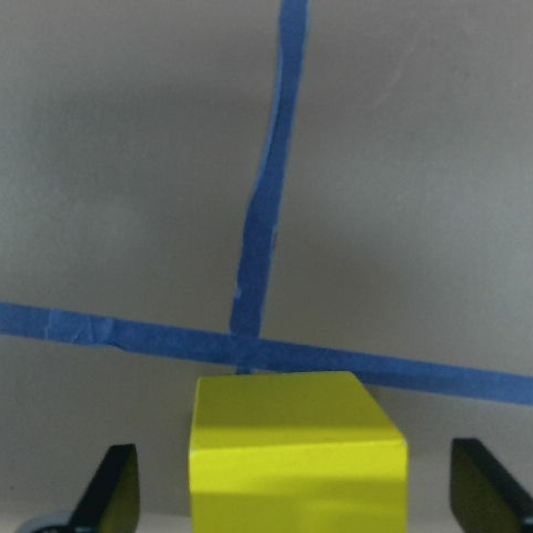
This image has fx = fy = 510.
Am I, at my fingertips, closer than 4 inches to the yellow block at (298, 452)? yep
